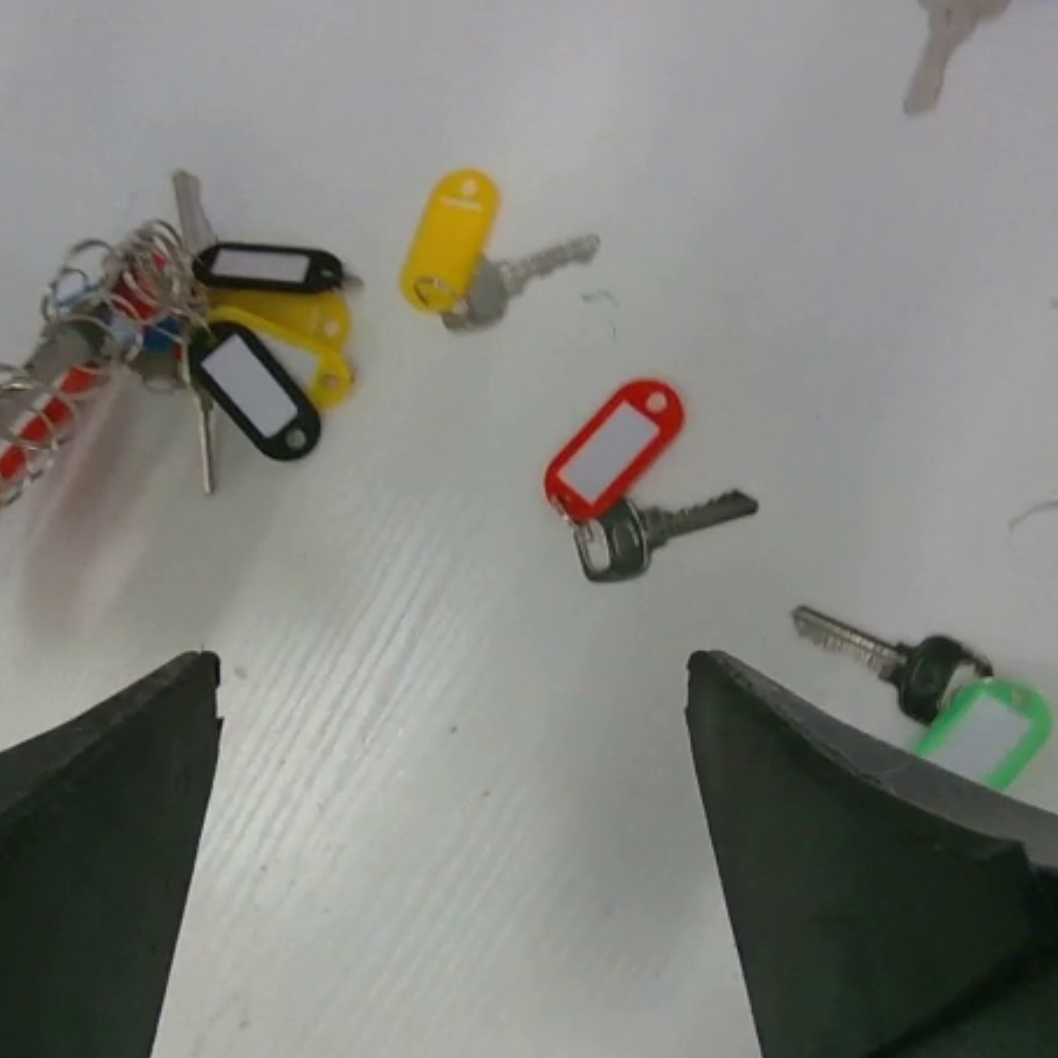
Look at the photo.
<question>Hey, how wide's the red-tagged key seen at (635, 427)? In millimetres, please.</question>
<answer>22 millimetres or so.</answer>
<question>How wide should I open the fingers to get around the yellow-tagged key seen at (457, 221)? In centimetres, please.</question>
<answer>About 2.3 centimetres, judging by the image.</answer>
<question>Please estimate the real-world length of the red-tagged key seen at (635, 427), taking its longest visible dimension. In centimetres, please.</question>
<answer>Maybe 4.8 centimetres.</answer>
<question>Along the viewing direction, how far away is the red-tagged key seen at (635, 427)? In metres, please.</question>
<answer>The depth is 0.266 metres.</answer>
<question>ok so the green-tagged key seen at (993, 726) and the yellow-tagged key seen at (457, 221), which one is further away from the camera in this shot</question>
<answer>The yellow-tagged key, I'd say.</answer>
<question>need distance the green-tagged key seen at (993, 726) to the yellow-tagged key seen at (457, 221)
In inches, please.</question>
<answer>It comes to 8.2 inches.</answer>
